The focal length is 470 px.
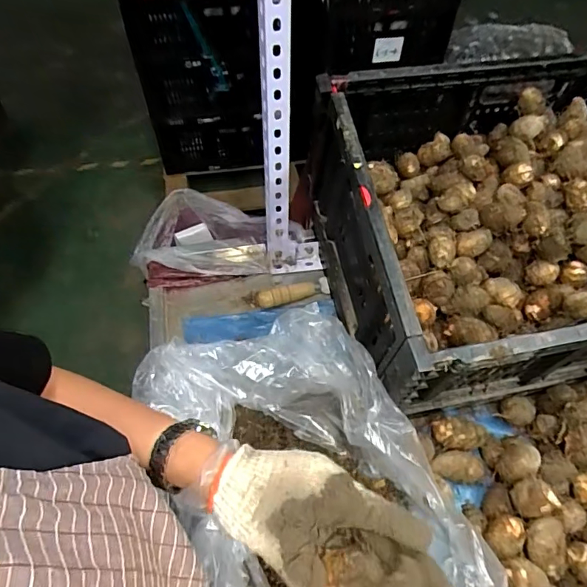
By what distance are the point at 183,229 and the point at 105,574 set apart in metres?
0.772

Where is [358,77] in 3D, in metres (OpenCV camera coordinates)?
(0.085, -0.281, 0.606)

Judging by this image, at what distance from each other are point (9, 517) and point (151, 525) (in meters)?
0.106

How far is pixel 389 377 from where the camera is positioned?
0.493 meters

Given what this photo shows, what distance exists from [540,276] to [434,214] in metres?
0.162

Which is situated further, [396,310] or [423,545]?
[396,310]

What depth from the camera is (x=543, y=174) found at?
650mm

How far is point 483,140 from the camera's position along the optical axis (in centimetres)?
70.2

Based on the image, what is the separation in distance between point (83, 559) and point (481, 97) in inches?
27.74

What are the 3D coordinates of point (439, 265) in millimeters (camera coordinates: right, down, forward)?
(190, -36, 607)

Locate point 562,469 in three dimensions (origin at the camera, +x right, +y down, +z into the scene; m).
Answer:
(0.302, 0.197, 0.523)

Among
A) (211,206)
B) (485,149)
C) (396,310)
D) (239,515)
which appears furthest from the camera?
(211,206)

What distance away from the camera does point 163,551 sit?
0.319 metres

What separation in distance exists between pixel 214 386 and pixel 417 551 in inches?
11.91

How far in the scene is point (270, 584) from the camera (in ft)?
1.582

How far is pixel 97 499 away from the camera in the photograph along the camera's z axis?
11.24 inches

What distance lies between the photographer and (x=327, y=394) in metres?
0.568

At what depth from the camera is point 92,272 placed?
6.094 feet

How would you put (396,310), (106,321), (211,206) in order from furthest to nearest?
1. (106,321)
2. (211,206)
3. (396,310)

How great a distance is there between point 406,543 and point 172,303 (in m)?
0.502

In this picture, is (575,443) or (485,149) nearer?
(575,443)

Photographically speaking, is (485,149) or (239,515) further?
(485,149)

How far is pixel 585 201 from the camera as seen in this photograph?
626mm
